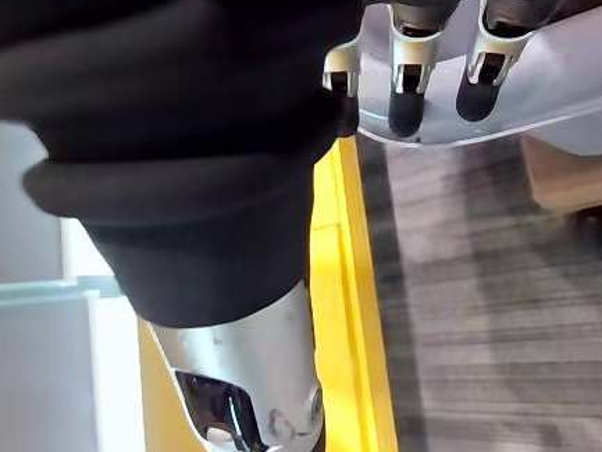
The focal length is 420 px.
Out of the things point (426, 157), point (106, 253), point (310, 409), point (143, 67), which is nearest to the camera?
point (143, 67)

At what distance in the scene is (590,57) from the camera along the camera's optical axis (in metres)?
0.130

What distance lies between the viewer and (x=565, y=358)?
21.58 inches

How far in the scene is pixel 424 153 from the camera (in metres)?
0.697

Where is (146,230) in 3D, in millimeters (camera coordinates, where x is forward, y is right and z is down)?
(63, -22, 1)

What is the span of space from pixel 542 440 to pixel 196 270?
26.68 inches

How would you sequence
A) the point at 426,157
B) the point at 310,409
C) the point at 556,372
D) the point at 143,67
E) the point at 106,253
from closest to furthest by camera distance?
the point at 143,67
the point at 106,253
the point at 310,409
the point at 556,372
the point at 426,157

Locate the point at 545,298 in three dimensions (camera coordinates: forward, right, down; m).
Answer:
(0.567, 0.351, 0.104)

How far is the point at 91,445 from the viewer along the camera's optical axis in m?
0.943

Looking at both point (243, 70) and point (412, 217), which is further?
point (412, 217)

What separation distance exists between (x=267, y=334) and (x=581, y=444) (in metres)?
0.656

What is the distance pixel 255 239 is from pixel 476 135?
125 millimetres

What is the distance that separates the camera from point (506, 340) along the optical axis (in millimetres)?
599

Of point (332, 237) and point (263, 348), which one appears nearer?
point (263, 348)

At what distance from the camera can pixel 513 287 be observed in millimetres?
596

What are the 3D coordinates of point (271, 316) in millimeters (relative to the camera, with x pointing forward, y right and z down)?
(76, -5, 16)

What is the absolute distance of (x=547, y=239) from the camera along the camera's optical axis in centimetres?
56.9

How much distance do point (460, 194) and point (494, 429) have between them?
1.189ft

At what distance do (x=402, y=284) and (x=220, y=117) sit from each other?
2.281 feet

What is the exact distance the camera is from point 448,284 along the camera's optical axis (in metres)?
0.660

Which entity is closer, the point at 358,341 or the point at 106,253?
the point at 106,253

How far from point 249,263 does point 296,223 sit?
1.0 centimetres

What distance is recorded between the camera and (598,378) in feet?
1.712
